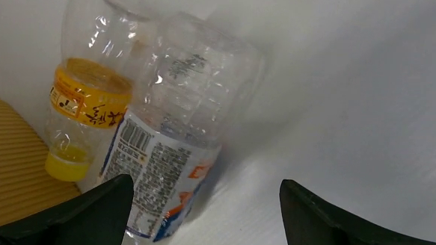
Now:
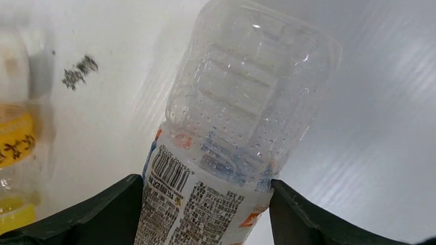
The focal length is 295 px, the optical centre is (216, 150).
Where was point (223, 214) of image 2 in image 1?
moved
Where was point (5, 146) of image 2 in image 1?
[110, 113]
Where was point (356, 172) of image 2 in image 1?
hidden
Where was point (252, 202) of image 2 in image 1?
moved
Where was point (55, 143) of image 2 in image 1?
hidden
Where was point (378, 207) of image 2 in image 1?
out of view
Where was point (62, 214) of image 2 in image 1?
on the gripper
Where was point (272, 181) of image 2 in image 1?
on the gripper
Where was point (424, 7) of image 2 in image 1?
out of view
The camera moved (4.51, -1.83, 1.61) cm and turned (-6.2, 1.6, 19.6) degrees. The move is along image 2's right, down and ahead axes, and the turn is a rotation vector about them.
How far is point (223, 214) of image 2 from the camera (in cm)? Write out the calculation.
Match in image 1: it moved, so can't triangulate
Estimated depth ≈ 12.6 cm
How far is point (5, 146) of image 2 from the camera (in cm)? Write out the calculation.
Match in image 1: (110, 113)
Lens distortion: small
Without the rotation = (110, 113) rotated by (6.2, -1.6, -19.6) degrees = (87, 120)
Parallax in x = 87 − 5 = 82 px
Pixels from centre = 87 − 216 = -129 px
Depth = (focal length × move right − pixels from centre × move ahead) ÷ parallax = (295 × 4.51 − (-129) × 1.61) ÷ 82 = (1330.45 − (-207.69)) ÷ 82 = 1538.14 ÷ 82 = 18.8 cm
